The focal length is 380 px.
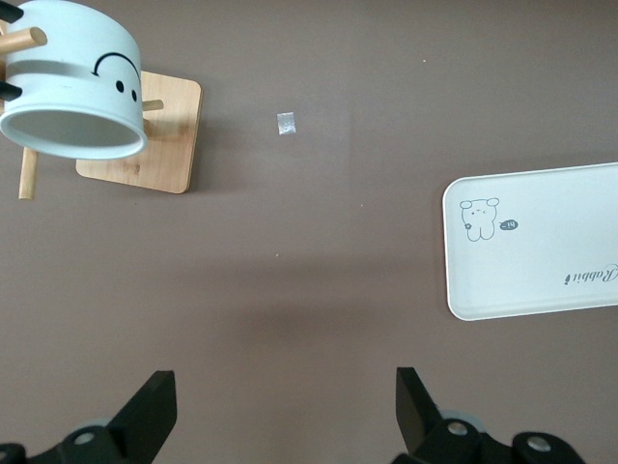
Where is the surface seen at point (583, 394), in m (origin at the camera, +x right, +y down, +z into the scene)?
(0.437, 0.255, 0.596)

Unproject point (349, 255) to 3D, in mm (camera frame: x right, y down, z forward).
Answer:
(56, 29, 562)

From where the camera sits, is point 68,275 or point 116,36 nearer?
point 116,36

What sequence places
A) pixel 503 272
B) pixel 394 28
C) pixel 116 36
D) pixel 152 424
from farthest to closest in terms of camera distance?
1. pixel 503 272
2. pixel 394 28
3. pixel 116 36
4. pixel 152 424

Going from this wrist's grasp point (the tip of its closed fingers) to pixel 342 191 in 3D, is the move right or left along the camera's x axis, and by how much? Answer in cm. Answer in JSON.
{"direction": "right", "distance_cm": 5.5}

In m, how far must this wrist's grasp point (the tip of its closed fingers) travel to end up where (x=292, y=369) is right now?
0.44

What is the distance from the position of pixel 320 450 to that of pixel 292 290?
0.27m

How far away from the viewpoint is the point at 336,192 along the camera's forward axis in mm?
550

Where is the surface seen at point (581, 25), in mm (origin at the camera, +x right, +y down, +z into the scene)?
(383, -299, 528)

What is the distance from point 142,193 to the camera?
1.787 feet

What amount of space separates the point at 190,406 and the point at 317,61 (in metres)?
0.55

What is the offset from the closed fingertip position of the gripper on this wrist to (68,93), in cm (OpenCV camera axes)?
(-14.7, -15.4, 7.4)

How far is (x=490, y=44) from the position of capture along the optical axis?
0.53 meters

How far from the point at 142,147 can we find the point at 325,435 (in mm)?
512

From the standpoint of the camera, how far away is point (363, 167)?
547mm

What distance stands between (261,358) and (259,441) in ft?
0.46

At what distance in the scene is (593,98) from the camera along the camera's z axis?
54.1 centimetres

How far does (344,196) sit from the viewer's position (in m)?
0.55

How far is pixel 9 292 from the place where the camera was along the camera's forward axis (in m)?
0.56

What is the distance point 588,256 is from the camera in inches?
22.36

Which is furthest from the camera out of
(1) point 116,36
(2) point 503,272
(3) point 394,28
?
(2) point 503,272

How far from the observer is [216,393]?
58.3 centimetres

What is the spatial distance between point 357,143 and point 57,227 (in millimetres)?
458

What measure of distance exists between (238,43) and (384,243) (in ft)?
1.16

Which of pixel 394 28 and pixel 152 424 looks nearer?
pixel 152 424

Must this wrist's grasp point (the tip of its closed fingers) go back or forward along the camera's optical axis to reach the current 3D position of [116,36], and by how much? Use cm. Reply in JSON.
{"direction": "forward", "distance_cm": 9.8}

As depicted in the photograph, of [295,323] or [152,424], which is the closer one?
[152,424]
